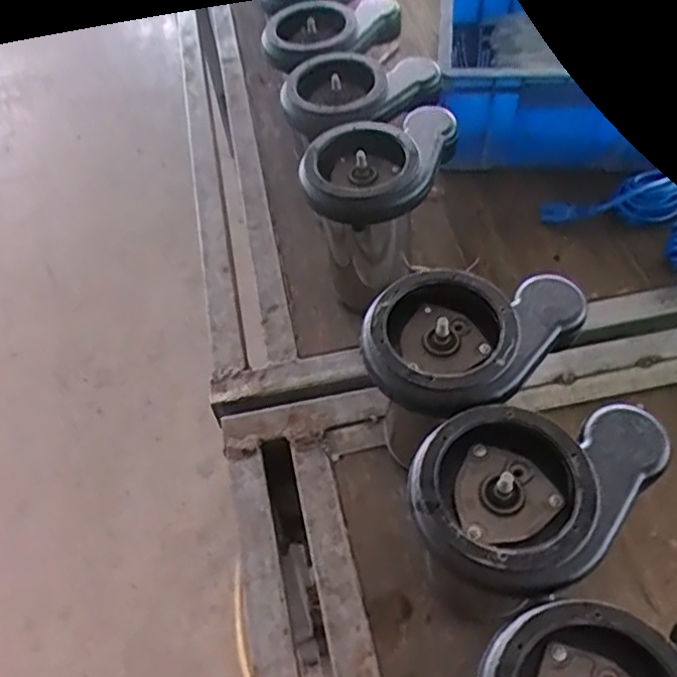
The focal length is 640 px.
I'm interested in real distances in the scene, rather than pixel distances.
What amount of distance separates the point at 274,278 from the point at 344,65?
257 millimetres

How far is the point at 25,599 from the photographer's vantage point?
4.401ft

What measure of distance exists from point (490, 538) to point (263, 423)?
1.017 feet

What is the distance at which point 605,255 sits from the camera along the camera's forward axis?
779mm

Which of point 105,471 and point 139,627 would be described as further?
point 105,471

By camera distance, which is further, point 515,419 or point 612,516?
point 515,419

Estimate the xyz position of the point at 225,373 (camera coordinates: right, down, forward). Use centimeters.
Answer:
(-12.3, 3.8, 69.3)

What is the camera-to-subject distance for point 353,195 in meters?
0.580

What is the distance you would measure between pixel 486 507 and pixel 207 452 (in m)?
1.255

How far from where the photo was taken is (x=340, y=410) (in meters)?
0.658

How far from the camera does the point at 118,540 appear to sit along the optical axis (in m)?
1.422

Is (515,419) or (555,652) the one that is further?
(515,419)

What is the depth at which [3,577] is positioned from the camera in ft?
4.398

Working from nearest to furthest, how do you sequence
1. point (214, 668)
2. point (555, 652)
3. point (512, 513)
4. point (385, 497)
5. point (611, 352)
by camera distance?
point (555, 652) → point (512, 513) → point (385, 497) → point (611, 352) → point (214, 668)

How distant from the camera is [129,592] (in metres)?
1.354

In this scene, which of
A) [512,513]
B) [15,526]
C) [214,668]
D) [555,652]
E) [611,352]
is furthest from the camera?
[15,526]

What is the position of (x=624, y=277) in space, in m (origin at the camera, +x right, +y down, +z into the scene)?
(0.336, -0.072, 0.755)

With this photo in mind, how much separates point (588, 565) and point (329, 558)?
0.837ft

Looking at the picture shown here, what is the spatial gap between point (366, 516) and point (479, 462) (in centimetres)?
18.5

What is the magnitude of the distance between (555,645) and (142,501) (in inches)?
52.31

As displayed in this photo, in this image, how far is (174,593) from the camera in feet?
4.480

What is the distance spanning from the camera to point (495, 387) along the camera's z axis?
0.459 meters

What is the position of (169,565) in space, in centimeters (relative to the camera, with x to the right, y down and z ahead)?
(-36.6, 49.3, 138.9)
